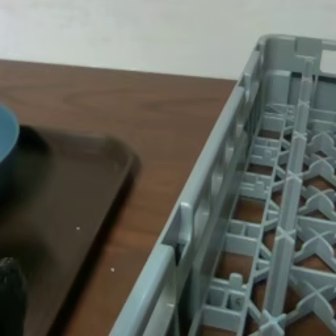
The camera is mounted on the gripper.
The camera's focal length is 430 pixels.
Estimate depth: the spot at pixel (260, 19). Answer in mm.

Depth: 536mm.

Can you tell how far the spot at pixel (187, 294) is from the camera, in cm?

Approximately 25.2cm.

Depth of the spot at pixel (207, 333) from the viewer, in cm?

26.9cm, roughly.

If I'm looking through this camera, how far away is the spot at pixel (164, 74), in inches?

Roughly 24.1in.

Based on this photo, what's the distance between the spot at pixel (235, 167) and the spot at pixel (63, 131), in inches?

approx 8.1in

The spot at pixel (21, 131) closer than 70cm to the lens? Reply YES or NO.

YES.

